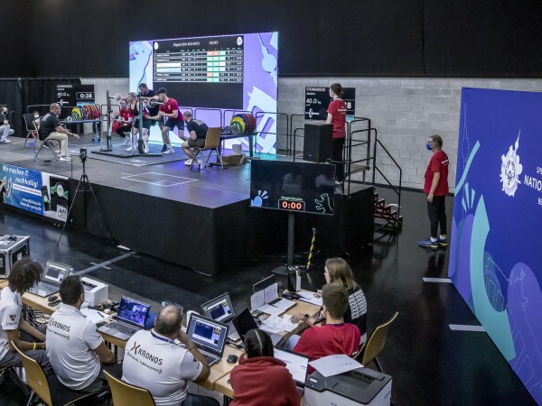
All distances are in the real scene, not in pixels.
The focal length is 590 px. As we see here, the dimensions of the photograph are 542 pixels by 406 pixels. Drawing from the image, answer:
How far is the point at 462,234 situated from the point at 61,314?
4.71 metres

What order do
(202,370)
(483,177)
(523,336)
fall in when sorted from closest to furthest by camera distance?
(202,370) < (523,336) < (483,177)

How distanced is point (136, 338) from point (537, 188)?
3.39m

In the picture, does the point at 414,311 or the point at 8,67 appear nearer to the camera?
the point at 414,311

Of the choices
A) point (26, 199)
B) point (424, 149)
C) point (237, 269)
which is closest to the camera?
point (237, 269)

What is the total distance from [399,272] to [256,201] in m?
2.33

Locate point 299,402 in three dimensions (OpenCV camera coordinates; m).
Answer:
(0.16, 1.16, 3.42)

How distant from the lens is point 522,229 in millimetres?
5179

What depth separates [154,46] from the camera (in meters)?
17.1

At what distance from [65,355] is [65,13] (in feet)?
59.4

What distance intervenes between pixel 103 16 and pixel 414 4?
10.5 meters

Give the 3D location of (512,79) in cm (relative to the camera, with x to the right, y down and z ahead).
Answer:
(473, -242, 1182)

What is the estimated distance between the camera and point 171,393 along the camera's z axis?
12.3 feet

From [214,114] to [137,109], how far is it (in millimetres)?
2809

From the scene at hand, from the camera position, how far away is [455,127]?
12668mm

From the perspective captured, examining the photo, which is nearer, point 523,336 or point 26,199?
point 523,336

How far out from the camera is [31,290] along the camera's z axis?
5.24 metres

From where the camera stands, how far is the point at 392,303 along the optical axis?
7.12m

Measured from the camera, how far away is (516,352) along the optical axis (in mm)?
5328

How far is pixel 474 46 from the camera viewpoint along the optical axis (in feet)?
39.5

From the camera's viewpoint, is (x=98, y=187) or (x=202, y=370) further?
(x=98, y=187)

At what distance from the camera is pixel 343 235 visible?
872cm

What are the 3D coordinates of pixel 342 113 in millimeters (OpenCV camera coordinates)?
(1149, -1443, 9537)
